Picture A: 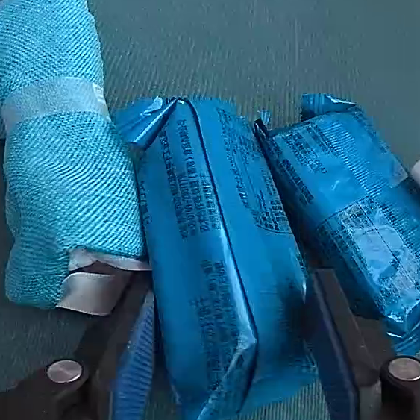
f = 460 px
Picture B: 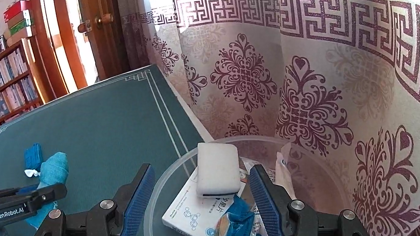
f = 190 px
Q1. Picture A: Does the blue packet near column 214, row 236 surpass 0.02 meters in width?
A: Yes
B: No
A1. A: Yes

